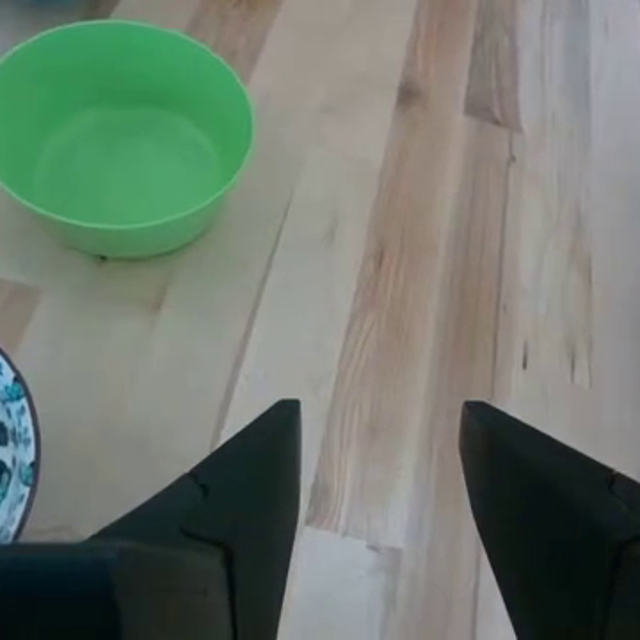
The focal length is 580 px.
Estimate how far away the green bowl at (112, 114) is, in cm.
28.1
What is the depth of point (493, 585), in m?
0.244
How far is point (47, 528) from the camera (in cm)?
22.1
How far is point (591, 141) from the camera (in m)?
0.373
